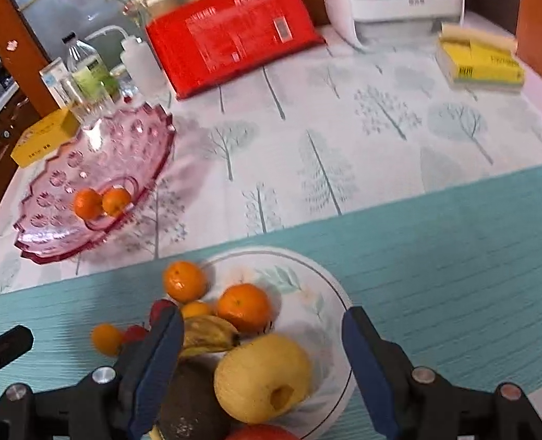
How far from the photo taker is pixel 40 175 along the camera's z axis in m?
0.412

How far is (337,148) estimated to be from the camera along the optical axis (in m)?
0.382

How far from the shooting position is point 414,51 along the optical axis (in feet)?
1.599

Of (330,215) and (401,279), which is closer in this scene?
(401,279)

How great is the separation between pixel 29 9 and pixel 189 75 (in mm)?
496

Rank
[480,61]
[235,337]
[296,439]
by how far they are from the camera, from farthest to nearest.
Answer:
[480,61]
[235,337]
[296,439]

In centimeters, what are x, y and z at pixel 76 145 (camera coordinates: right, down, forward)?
(-31.9, -12.5, 44.7)

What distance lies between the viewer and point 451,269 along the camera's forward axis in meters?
0.264

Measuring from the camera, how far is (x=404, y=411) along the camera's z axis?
0.063 m

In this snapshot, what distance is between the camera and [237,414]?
0.188 metres

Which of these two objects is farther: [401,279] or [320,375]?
[401,279]

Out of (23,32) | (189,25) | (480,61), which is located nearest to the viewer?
(480,61)

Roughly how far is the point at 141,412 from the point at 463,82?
53.4 centimetres

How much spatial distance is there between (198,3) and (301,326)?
20.01 inches

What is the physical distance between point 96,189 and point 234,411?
39.9cm

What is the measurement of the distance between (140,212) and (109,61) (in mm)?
441

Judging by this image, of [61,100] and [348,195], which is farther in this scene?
[61,100]

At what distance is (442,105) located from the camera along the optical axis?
391 mm

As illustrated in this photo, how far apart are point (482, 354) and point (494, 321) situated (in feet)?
0.108

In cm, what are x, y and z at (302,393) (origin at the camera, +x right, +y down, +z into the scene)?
(2.4, 12.5, 20.6)

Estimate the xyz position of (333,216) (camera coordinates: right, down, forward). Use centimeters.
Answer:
(6.5, -0.4, 32.7)

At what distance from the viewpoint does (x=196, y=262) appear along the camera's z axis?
331 millimetres

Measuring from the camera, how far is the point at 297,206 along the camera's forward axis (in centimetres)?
34.4
